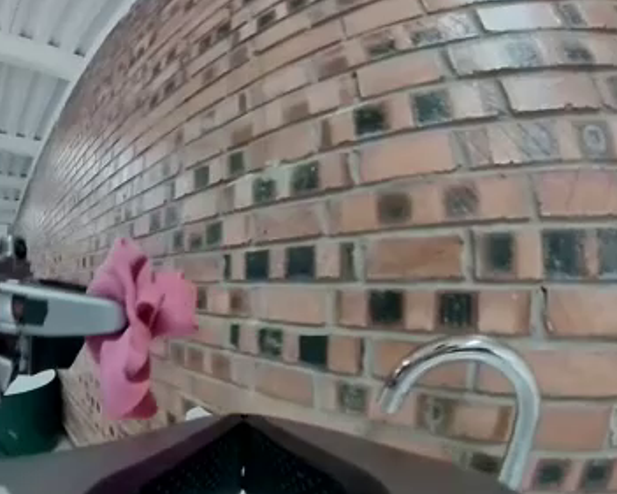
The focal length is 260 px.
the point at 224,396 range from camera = 422 millimetres
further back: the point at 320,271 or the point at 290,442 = the point at 320,271
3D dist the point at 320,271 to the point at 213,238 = 221 millimetres
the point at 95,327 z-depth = 144 millimetres
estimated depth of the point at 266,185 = 420 millimetres
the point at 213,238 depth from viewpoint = 466 millimetres
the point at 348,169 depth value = 360 millimetres
